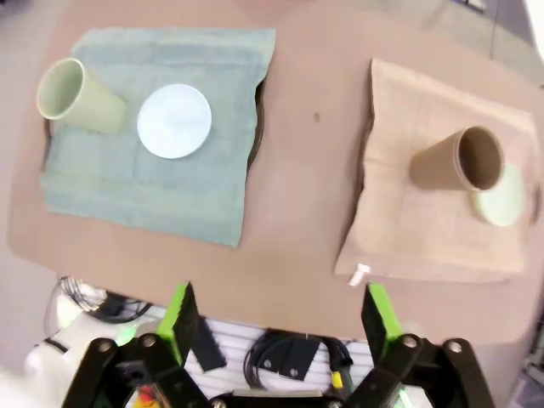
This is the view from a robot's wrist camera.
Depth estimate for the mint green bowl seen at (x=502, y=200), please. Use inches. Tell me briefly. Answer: 17.7 inches from the camera.
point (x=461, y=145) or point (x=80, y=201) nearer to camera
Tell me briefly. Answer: Point (x=461, y=145) is closer to the camera.
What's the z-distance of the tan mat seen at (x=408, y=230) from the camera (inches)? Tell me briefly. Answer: That's 18.8 inches.
